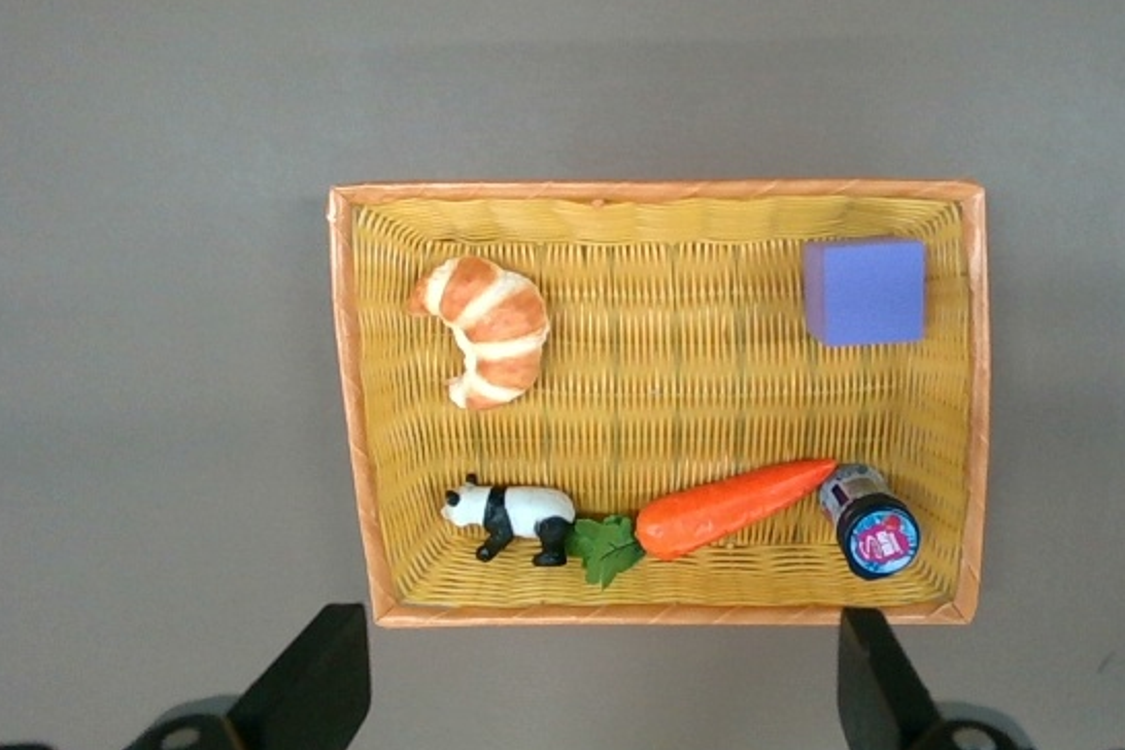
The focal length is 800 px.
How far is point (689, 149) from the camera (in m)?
0.54
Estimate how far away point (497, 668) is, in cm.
59.7
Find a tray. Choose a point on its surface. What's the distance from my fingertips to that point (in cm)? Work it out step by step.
Where the fingertips would meet: at (603, 654), depth ≈ 16.4 cm
Tray: at (668, 406), depth ≈ 55.8 cm
Ahead = object depth − fingertip depth = 55.8 − 16.4 = 39.4 cm
Right of the fingertips ≈ 2.1 cm
Down from the fingertips ≈ -2.5 cm
Distance = √(ahead² + right² + down²) = √(39.4² + 2.1² + (-2.5)²) = 39.5 cm
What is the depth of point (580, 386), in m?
0.56
